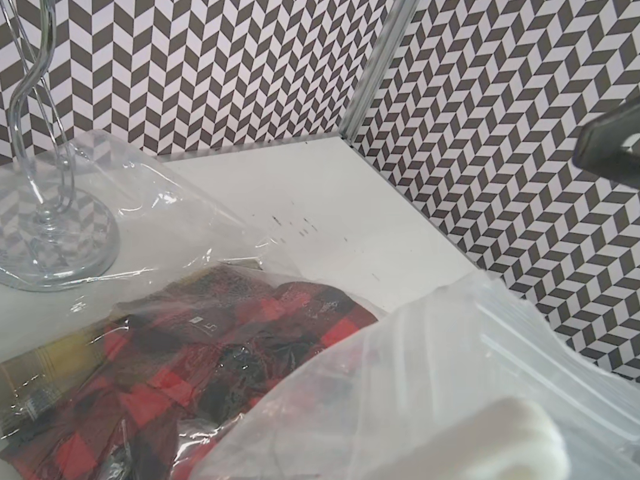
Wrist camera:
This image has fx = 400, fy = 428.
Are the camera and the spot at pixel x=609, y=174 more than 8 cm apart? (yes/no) yes
